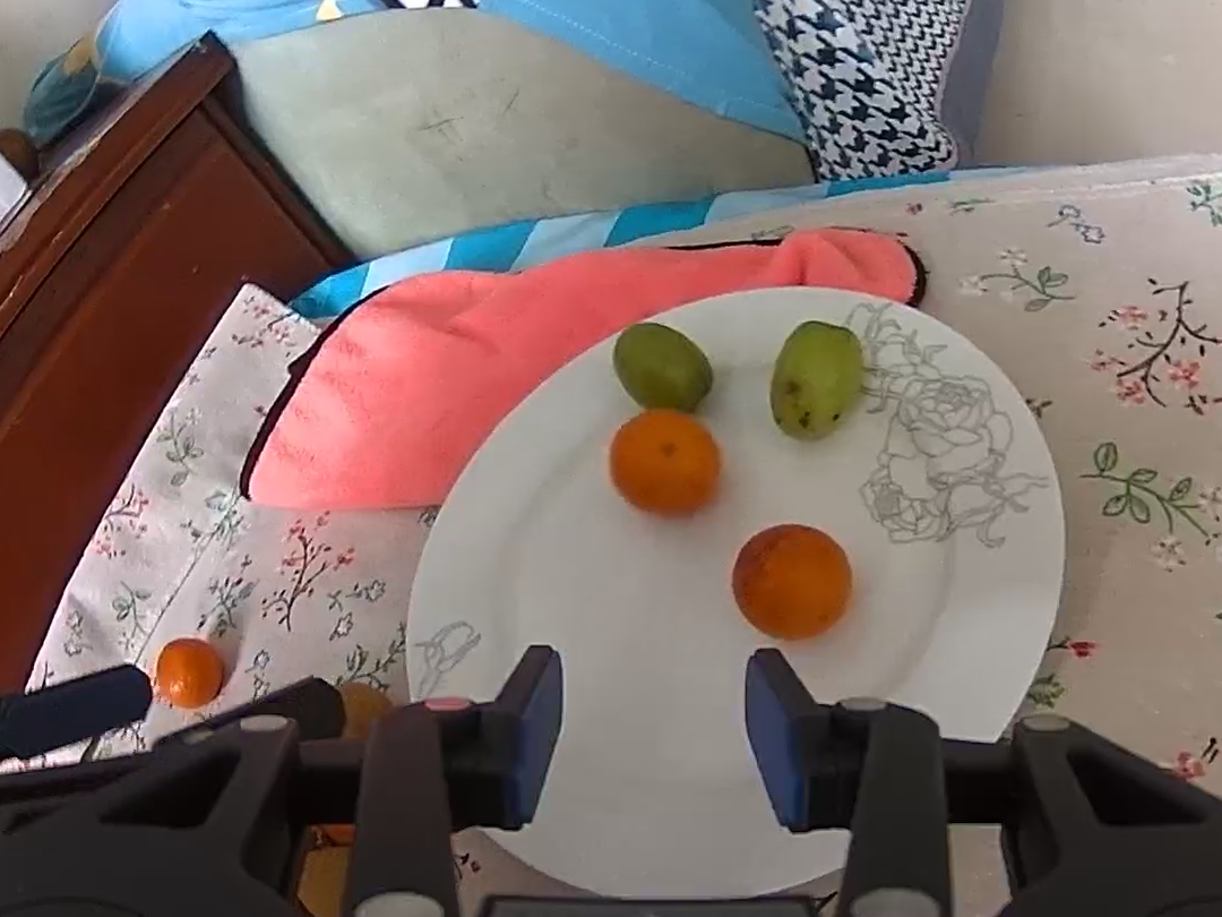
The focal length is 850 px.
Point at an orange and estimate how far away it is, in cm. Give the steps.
Location: (660, 456)
Endpoints: (609, 456), (720, 468)
Apparent size = sqrt((720 - 609)^2 + (468 - 456)^2) = 112 px
Physical size: about 3.5 cm
Distance = focal length * physical size / apparent size = 850 * 3.5 / 112 = 26.6 cm
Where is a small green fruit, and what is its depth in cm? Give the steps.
Location: (660, 365)
Endpoints: (613, 362), (711, 371)
Apparent size = sqrt((711 - 613)^2 + (371 - 362)^2) = 98 px
Physical size: about 3.3 cm
Distance = focal length * physical size / apparent size = 850 * 3.3 / 98 = 28.6 cm
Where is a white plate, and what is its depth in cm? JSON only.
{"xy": [937, 487], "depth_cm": 23.3}
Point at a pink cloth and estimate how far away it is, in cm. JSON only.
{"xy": [403, 390], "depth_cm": 34.5}
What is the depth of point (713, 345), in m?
0.298
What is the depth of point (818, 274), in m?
0.294
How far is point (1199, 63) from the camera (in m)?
0.761
